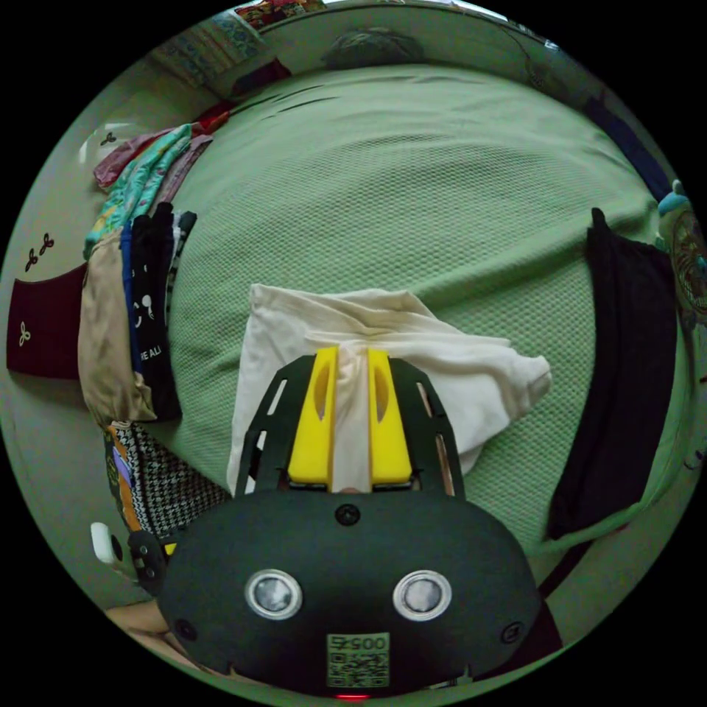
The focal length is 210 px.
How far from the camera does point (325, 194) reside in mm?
212

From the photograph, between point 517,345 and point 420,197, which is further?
point 420,197

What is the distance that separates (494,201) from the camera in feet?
0.548

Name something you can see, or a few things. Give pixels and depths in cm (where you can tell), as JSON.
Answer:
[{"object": "small fan", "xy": [688, 250]}, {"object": "bed", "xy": [412, 184], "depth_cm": 18.9}, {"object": "folded black garment", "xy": [626, 353]}, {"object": "cream garment", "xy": [457, 368]}]

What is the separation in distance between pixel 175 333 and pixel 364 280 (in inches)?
12.55

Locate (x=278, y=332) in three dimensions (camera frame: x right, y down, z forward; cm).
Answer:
(-7.6, -2.5, 19.5)

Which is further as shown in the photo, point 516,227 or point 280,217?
point 280,217

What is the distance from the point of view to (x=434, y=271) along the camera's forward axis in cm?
18.0

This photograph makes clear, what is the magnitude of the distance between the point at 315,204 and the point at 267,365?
8.03 inches

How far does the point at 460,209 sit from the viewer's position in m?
0.177

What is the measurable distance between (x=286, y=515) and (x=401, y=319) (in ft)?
0.518

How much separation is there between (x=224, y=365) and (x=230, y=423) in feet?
0.253

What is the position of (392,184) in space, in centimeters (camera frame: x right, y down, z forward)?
(4.4, -20.7, 19.3)

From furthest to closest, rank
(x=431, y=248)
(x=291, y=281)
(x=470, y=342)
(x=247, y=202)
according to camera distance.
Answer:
1. (x=247, y=202)
2. (x=291, y=281)
3. (x=431, y=248)
4. (x=470, y=342)

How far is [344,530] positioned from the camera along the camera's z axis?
0.041 metres

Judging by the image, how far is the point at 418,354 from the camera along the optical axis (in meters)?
0.158

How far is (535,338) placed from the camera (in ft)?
0.490

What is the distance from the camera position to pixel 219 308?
237 millimetres
